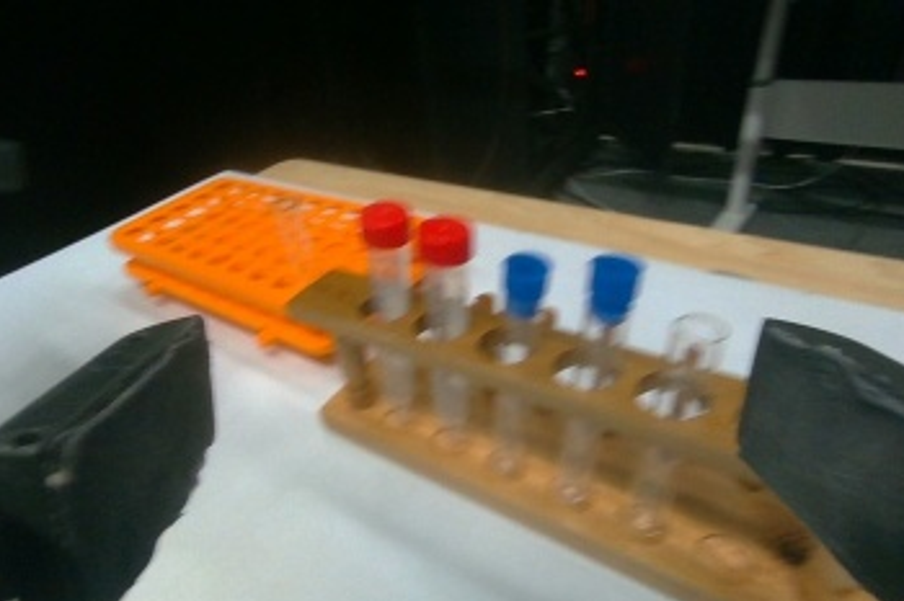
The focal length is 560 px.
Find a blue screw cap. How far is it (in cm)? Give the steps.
Location: (525, 266)
Opposite edges: (526, 254), (526, 318)
Apparent span = 318 − 254 = 64 px
True span ≈ 2.2 cm
Depth = focal length × true span / apparent span = 560 × 2.2 / 64 = 19.2 cm
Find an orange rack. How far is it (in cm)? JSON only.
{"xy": [241, 238], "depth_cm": 40.7}
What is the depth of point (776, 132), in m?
1.468
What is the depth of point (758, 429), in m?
0.086
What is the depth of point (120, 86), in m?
1.143
